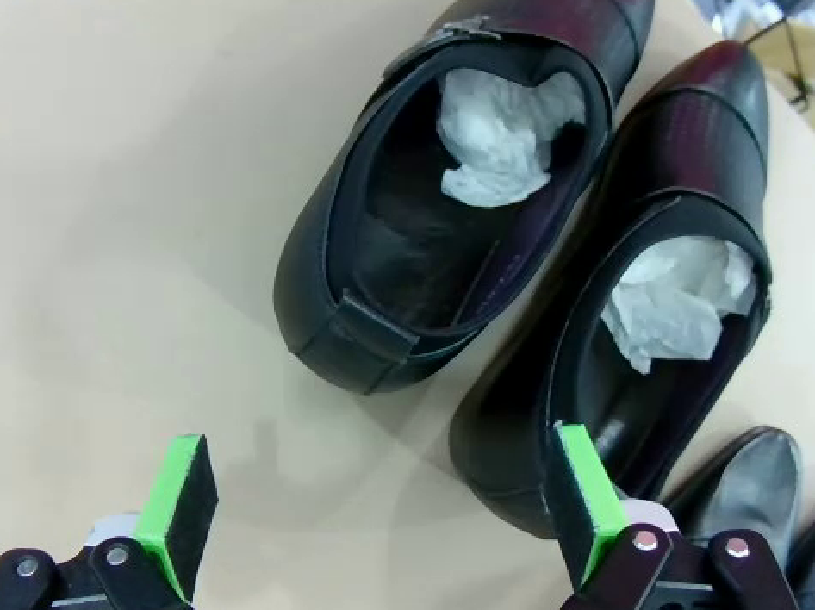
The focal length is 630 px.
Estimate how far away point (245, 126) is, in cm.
26.8
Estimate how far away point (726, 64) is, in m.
0.273
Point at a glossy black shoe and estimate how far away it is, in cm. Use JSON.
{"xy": [395, 271], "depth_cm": 23.2}
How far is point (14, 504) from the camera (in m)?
0.226
